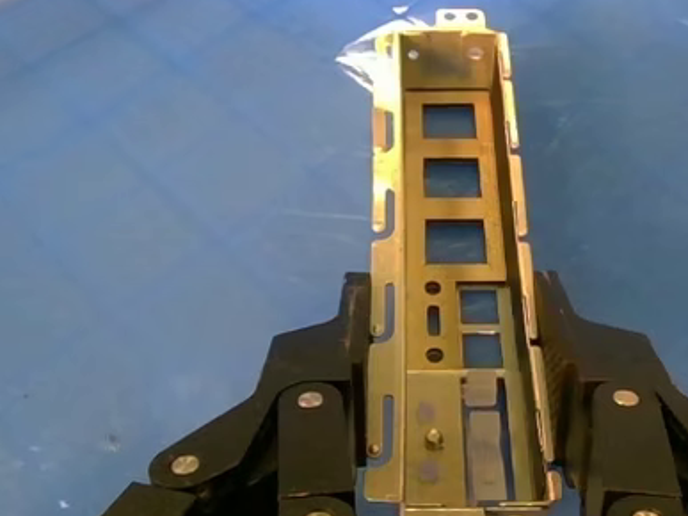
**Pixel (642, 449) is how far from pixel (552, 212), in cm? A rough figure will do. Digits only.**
11

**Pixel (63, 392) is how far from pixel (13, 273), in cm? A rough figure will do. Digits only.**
4

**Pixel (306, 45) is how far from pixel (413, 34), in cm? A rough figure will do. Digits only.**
5

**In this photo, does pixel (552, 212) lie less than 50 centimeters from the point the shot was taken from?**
yes

